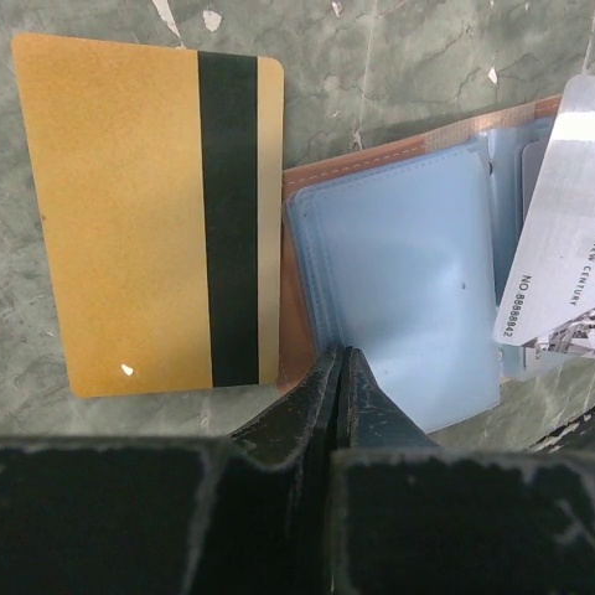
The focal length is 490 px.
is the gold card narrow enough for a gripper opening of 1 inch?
no
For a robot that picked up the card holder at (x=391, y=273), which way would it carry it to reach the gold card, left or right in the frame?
left
